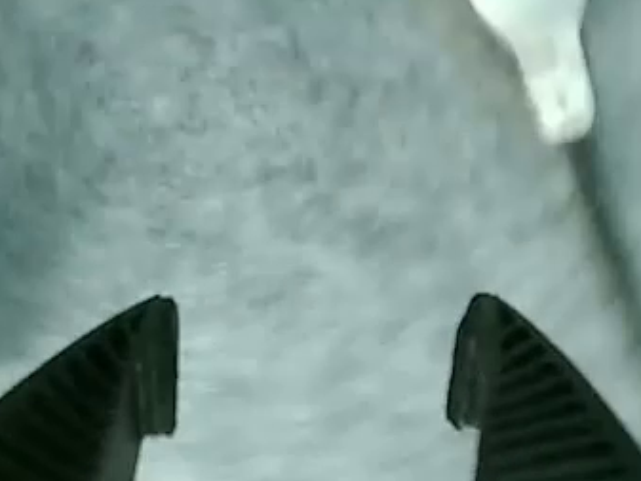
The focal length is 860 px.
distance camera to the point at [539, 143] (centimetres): 16.4
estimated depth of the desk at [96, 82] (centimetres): 15.5
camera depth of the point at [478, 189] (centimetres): 16.9
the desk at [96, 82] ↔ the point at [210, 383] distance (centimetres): 7.4
